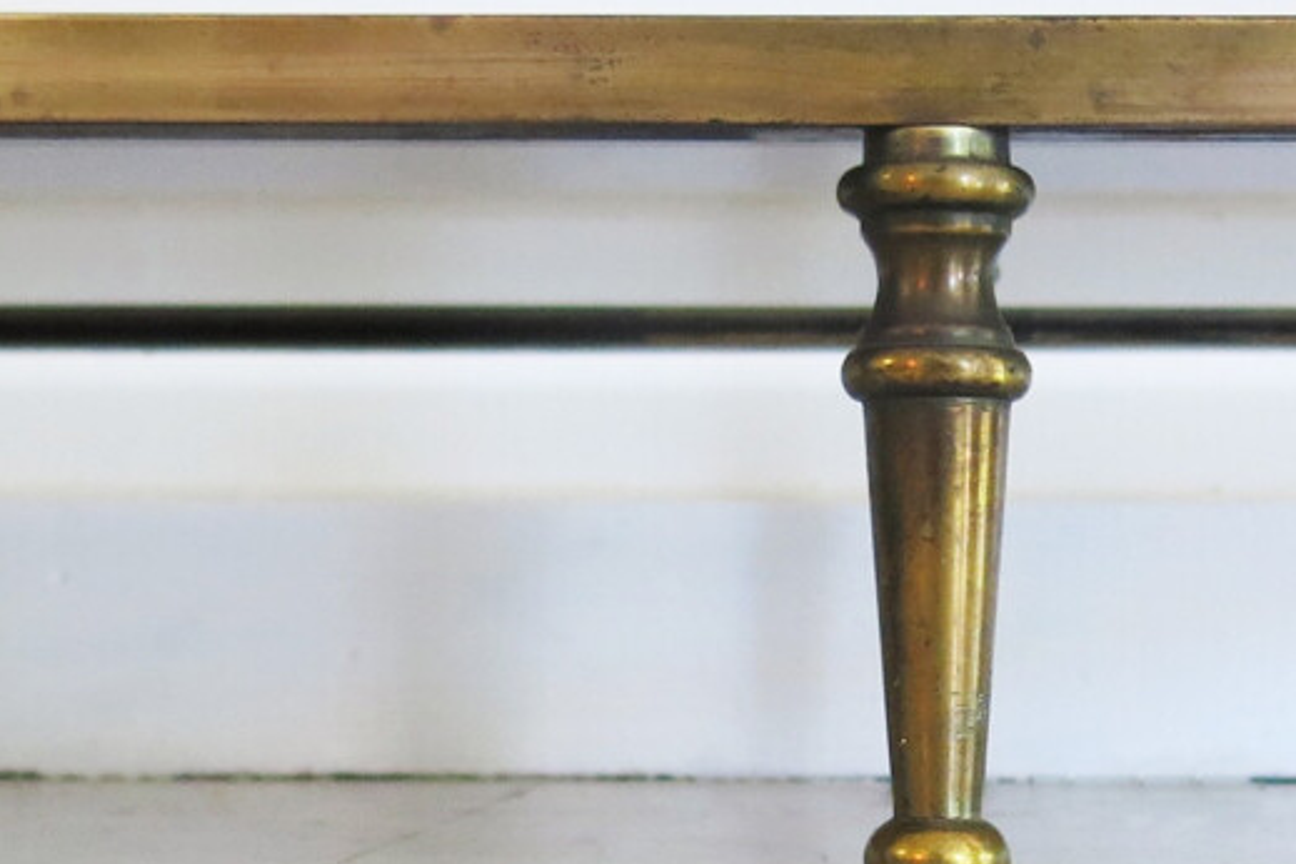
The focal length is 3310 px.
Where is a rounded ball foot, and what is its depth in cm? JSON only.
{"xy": [937, 860], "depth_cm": 63.6}
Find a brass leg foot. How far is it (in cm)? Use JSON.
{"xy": [937, 485], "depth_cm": 64.5}
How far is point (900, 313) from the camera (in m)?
0.658
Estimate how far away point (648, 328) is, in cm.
85.4
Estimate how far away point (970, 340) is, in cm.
65.0
